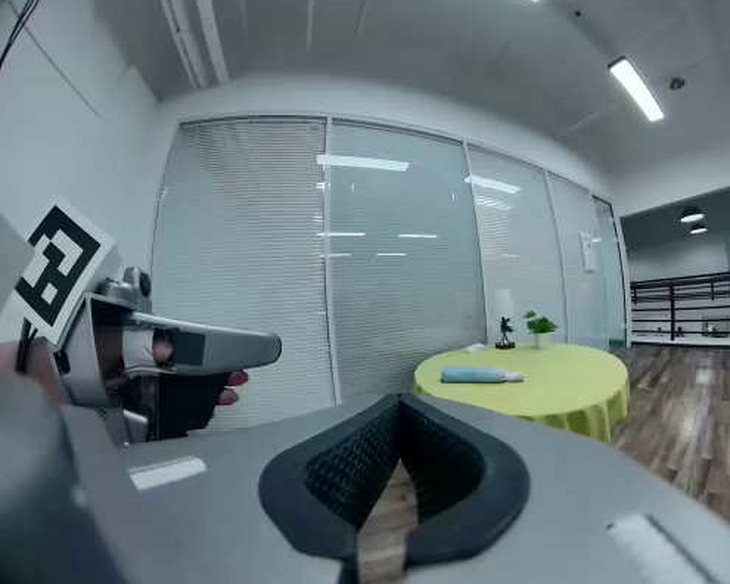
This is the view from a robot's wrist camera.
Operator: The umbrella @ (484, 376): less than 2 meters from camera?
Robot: Yes.
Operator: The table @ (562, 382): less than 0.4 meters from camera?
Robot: No.
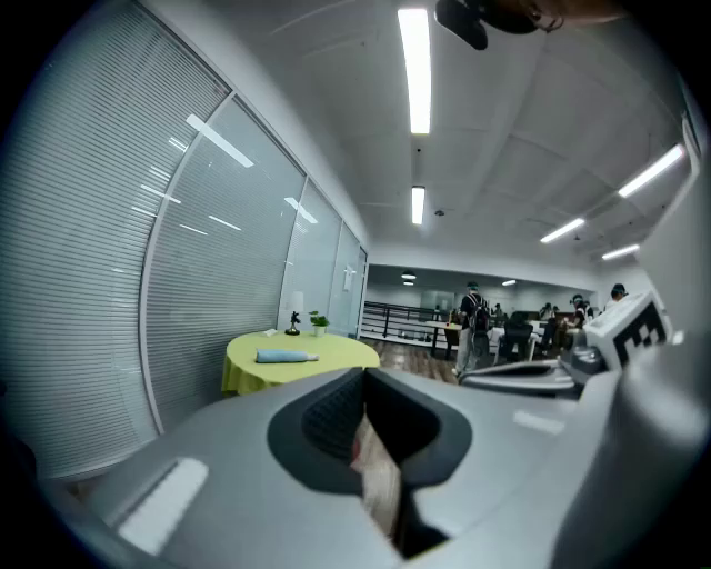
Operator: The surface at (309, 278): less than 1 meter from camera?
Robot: No.
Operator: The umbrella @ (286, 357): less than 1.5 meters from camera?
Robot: Yes.
